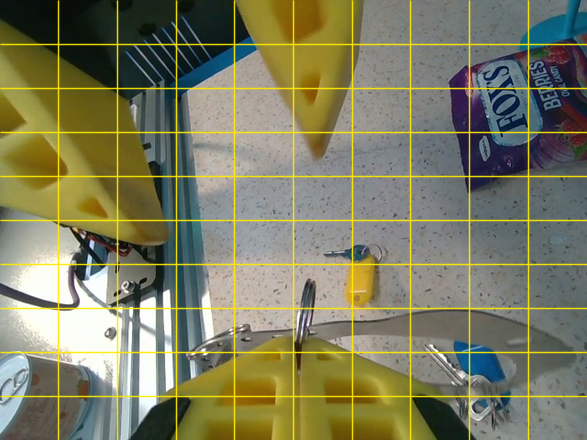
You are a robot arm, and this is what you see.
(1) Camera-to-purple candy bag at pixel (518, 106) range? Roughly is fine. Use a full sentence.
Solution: The camera is 285 millimeters from the purple candy bag at pixel (518, 106).
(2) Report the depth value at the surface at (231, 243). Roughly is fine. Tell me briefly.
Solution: 374 millimeters from the camera.
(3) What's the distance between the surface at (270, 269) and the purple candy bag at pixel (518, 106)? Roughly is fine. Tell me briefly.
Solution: Around 250 millimeters.
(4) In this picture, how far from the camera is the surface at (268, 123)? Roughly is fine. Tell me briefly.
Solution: I'd say 451 millimeters.
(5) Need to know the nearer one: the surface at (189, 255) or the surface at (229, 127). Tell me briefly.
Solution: It looks like the surface at (189, 255) is nearer.
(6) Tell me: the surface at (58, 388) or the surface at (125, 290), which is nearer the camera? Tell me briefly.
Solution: That's the surface at (58, 388).
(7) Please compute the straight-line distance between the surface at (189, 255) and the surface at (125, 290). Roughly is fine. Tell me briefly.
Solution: About 78 millimeters, straight-line.
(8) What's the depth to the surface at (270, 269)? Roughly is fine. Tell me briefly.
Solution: Maybe 337 millimeters.
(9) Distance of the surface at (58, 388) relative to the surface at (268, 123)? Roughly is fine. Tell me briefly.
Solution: 351 millimeters
